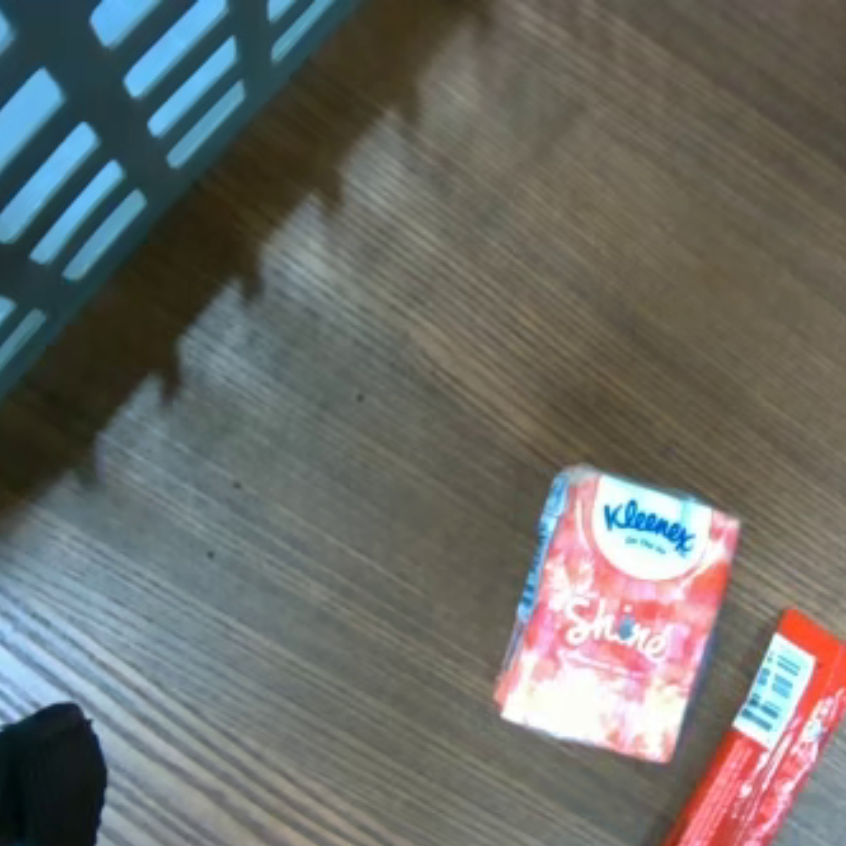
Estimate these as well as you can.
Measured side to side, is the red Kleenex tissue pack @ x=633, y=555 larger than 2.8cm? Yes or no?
yes

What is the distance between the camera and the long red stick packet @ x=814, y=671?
27.1cm

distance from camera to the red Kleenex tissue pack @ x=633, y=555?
23.5cm

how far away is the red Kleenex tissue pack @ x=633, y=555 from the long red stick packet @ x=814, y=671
8.5cm

